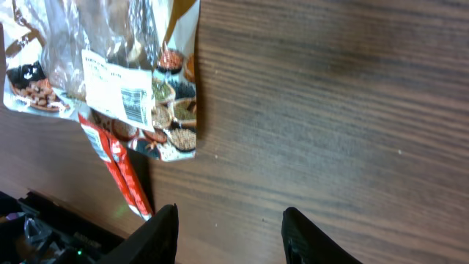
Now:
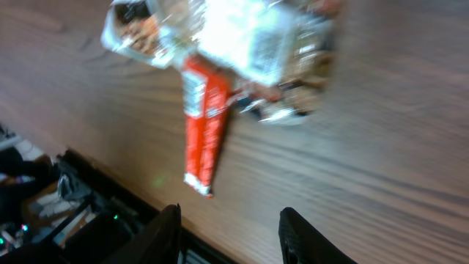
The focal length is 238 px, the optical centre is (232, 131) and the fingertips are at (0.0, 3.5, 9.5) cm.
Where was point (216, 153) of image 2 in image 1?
[137, 188]
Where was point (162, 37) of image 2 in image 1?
[59, 95]
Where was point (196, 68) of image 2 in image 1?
[88, 123]
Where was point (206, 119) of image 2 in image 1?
[116, 162]
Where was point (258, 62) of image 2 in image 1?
[135, 113]
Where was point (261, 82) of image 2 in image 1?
[145, 129]
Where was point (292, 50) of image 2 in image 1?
[157, 100]
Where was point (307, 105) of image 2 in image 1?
[189, 142]
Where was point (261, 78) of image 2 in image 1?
[143, 126]
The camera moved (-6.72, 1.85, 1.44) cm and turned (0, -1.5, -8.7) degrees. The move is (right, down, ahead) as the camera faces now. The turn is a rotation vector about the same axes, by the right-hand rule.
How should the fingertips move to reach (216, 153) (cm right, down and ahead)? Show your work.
Same point in image 1: (137, 188)
Lens distortion: small
Corrected for the turn = (137, 188) rotated by (0, 1.5, 8.7) degrees = (137, 173)
Disparity in x = 137 - 216 = -79 px
Pixels from centre = 137 - 232 = -95 px
Depth = (focal length · move right - pixels from centre · move ahead) / disparity = (238 · (-6.72) - (-95) · 1.44) / (-79) = (-1599.36 - (-136.8)) / (-79) = -1462.56 / (-79) = 18.5 cm
Right of the camera = (x - centre x) · depth / focal length = (216 - 232) · 18.5 / 238 = -1.2 cm
Down from the camera = (y - centre y) · depth / focal length = (153 - 131) · 18.5 / 238 = 1.7 cm
Offset = (right, down, depth) - fingertips = (-1.2, 1.7, 18.5) - (0.0, 3.5, 9.5) = (-1.2, -1.8, 9.0) cm
Between the fingers? no
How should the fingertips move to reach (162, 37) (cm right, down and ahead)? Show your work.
Same point in image 1: (59, 95)
Lens distortion: small
Corrected for the turn = (59, 95) rotated by (0, 1.5, 8.7) degrees = (76, 71)
Disparity in x = 76 - 162 = -86 px
Pixels from centre = 76 - 232 = -156 px
Depth = (focal length · move right - pixels from centre · move ahead) / disparity = (238 · (-6.72) - (-156) · 1.44) / (-86) = (-1599.36 - (-224.64)) / (-86) = -1374.72 / (-86) = 16.0 cm
Right of the camera = (x - centre x) · depth / focal length = (162 - 232) · 16.0 / 238 = -4.7 cm
Down from the camera = (y - centre y) · depth / focal length = (37 - 131) · 16.0 / 238 = -6.3 cm
Offset = (right, down, depth) - fingertips = (-4.7, -6.3, 16.0) - (0.0, 3.5, 9.5) = (-4.7, -9.8, 6.5) cm
Between the fingers? no
